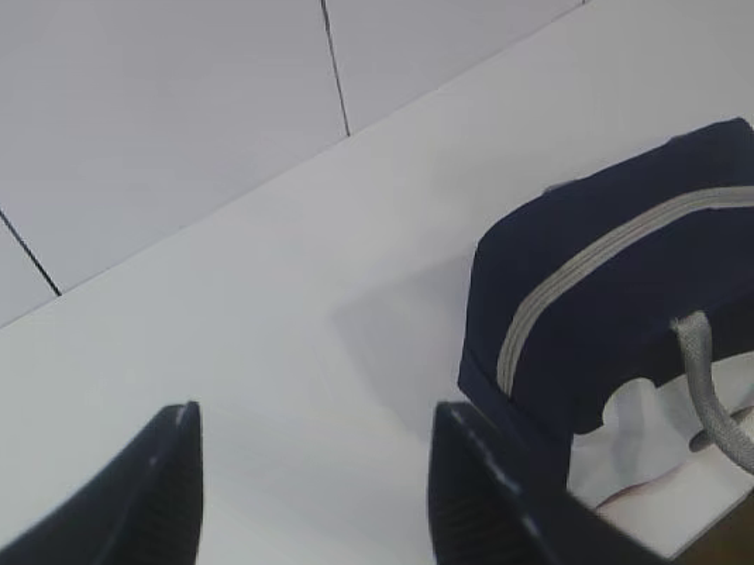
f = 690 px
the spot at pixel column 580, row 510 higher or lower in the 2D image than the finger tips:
lower
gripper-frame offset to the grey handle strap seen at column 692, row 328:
197 mm to the right, 85 mm down and 226 mm forward
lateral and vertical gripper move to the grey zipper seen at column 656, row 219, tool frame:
192 mm to the right and 40 mm down
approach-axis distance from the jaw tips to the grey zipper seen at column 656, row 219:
273 mm
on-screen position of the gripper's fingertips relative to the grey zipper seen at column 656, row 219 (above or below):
below
